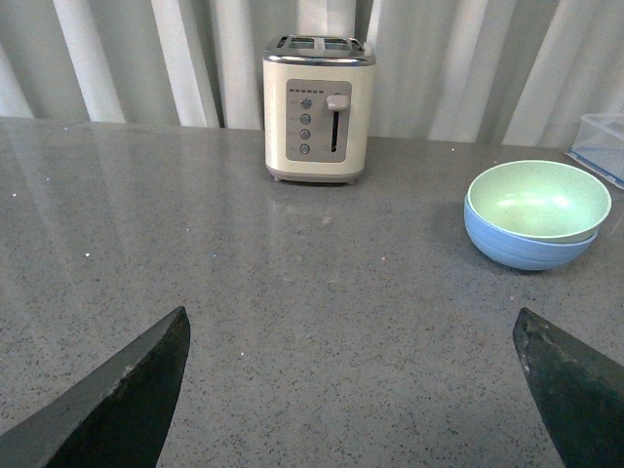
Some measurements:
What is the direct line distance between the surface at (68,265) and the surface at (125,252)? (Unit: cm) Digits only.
5.5
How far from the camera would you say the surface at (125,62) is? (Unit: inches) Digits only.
29.9
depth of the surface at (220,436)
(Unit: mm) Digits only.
254
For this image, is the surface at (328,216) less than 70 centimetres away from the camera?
Yes.
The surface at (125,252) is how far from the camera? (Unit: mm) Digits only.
425
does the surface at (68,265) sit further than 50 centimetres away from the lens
No.
